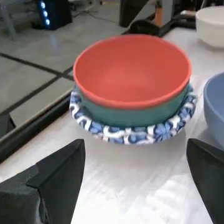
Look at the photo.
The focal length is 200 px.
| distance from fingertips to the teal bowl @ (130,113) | 0.132 m |
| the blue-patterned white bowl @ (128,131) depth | 0.250 m |
